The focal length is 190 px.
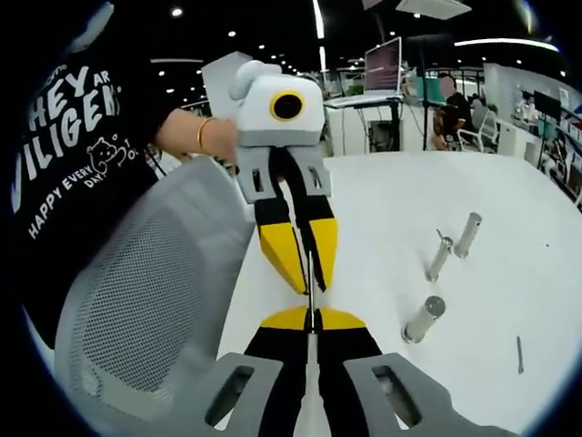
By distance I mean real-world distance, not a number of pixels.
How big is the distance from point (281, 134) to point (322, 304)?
0.181m

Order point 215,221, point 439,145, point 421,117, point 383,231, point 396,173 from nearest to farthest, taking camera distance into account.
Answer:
point 383,231 → point 215,221 → point 396,173 → point 421,117 → point 439,145

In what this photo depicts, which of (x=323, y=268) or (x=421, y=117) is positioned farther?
(x=421, y=117)

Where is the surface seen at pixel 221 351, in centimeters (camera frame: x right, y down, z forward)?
(-9.2, 14.5, 16.7)

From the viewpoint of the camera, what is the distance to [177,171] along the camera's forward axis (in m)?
0.265

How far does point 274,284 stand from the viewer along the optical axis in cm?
23.9

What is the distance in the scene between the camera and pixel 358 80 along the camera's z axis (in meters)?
3.851

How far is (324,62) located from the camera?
11.836 ft

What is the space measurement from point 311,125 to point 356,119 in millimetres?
1875

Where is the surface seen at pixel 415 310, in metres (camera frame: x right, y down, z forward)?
(0.123, 0.097, 0.170)

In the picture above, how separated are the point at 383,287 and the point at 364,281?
0.081 feet

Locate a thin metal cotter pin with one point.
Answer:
[309,284]

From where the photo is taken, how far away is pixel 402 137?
1799 millimetres

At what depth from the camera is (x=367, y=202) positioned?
345mm

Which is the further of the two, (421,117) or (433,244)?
(421,117)

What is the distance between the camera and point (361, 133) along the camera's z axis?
1759mm

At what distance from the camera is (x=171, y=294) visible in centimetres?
19.9

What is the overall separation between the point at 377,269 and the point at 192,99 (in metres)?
5.623
